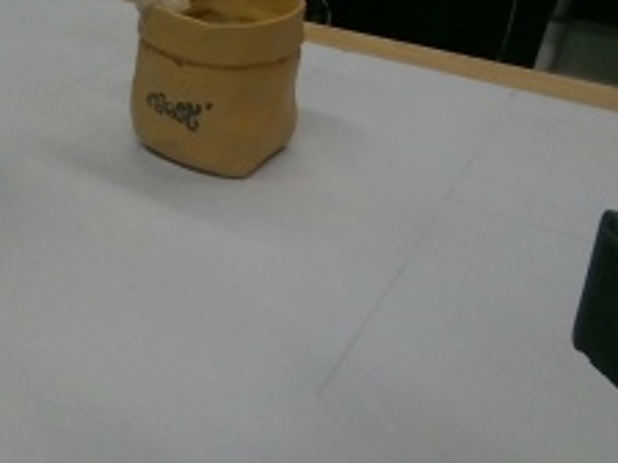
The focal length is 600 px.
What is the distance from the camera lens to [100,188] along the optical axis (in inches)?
10.79

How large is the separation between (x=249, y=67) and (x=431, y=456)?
17.0cm

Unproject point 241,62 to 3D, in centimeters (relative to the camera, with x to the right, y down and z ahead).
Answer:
(-3.0, -7.4, 25.7)

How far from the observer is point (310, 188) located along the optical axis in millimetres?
290

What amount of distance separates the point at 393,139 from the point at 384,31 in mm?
1657

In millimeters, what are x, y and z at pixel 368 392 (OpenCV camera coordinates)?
(18, 51, 197)

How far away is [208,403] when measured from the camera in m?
0.186

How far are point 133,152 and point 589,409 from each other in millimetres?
226

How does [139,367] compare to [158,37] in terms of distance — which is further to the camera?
[158,37]

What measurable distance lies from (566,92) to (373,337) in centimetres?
32.0

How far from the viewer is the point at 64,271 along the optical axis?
22.6 centimetres

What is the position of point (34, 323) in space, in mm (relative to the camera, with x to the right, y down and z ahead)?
(-97, 33, 203)

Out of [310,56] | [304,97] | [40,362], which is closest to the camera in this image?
[40,362]

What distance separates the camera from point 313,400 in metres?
0.192

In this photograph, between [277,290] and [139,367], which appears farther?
[277,290]

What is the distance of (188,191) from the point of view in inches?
10.95

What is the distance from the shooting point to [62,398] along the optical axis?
0.181 metres

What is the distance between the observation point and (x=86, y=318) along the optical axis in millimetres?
208

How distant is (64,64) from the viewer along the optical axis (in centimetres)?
38.7

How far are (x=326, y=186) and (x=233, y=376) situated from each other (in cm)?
12.4

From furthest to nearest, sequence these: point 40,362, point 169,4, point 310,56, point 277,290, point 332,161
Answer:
point 310,56 → point 332,161 → point 169,4 → point 277,290 → point 40,362

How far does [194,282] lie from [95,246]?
0.155 feet

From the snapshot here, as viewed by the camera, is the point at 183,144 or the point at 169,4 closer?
the point at 169,4
